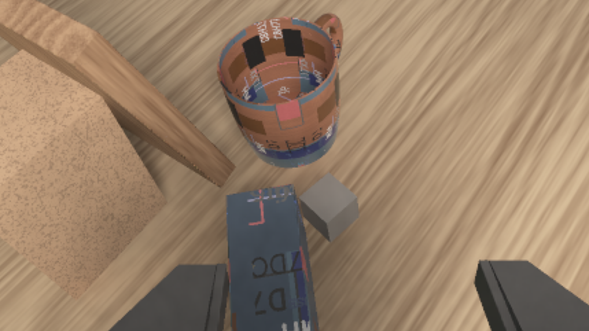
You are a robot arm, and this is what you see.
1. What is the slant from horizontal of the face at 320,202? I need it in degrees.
0
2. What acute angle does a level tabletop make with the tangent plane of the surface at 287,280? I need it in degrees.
0
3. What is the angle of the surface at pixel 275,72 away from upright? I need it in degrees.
5
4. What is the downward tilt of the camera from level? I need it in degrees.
56
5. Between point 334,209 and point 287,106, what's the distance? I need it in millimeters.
70
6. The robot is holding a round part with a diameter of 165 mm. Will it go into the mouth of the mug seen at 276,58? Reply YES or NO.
NO
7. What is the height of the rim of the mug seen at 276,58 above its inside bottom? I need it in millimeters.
72
